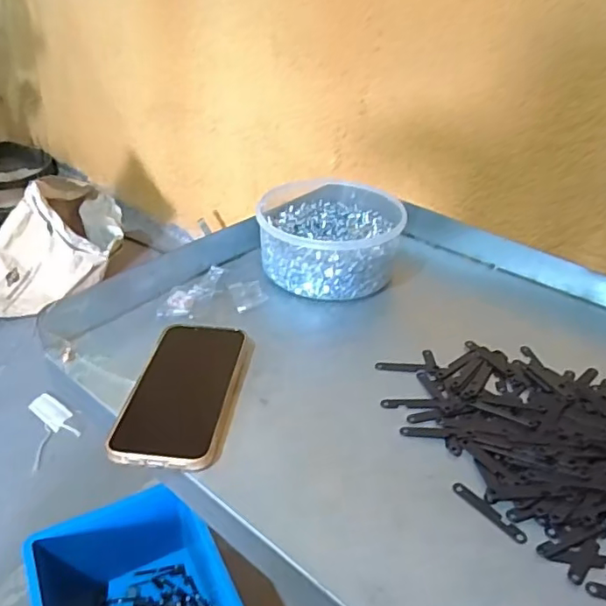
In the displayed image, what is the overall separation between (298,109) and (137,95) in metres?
0.797

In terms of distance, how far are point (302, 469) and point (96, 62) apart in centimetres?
232.8

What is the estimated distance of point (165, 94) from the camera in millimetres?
2046

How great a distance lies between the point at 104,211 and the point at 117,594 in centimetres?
129.2

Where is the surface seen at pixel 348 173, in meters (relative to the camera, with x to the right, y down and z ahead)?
(0.132, -0.371, 1.641)

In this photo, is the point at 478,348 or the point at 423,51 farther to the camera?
the point at 423,51

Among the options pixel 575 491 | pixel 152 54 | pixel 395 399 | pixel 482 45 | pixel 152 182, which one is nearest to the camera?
pixel 575 491

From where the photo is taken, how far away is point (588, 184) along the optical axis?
122.6 centimetres

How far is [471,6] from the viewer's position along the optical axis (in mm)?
1252

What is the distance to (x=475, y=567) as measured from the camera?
0.330 m

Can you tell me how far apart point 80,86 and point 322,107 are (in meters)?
1.344

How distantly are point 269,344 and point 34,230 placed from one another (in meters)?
1.561

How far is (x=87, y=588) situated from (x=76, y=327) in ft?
2.836

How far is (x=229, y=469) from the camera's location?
381 mm

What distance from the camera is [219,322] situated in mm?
525

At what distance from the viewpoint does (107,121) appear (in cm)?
237.9

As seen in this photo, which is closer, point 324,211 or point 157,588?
point 324,211

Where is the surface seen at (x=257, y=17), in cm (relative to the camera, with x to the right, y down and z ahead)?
(-13.5, -83.4, 167.4)

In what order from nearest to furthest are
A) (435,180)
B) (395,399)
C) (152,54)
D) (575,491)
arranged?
(575,491), (395,399), (435,180), (152,54)

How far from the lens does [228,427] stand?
16.12 inches

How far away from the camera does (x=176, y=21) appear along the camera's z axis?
6.158 feet

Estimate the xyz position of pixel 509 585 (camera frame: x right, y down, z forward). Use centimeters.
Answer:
(11.6, 15.9, 32.2)
